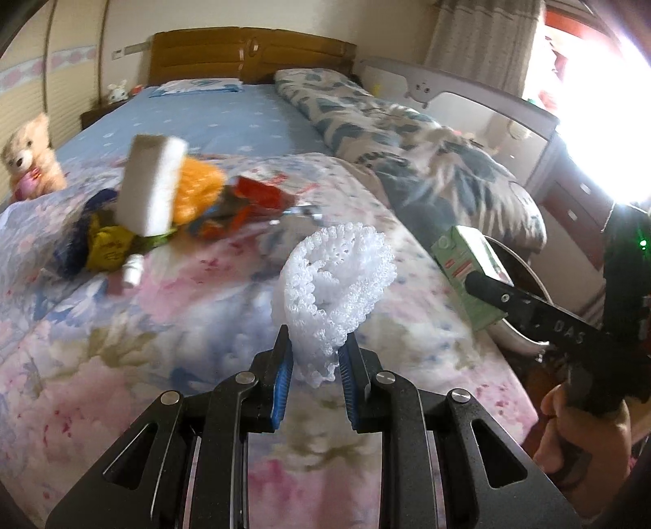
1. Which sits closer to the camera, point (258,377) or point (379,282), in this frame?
point (258,377)
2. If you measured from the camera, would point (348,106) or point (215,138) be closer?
point (215,138)
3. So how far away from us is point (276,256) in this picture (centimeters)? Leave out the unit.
22.1
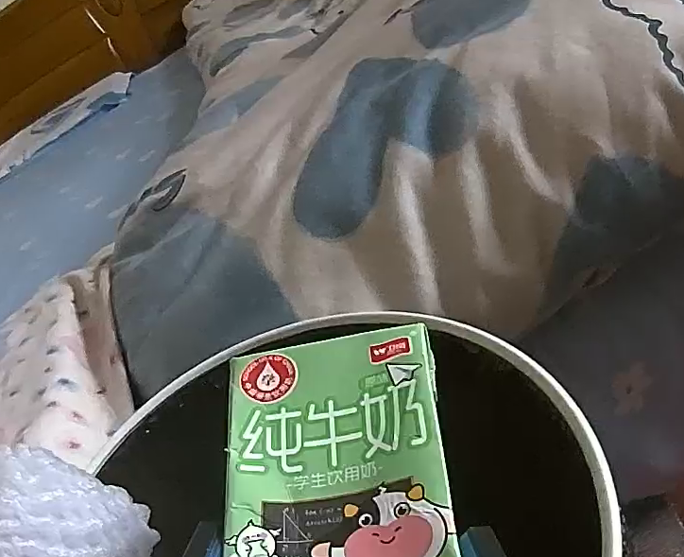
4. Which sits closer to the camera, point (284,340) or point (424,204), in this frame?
point (284,340)
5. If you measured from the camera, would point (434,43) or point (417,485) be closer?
point (417,485)
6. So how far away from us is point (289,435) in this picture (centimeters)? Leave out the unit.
12.2
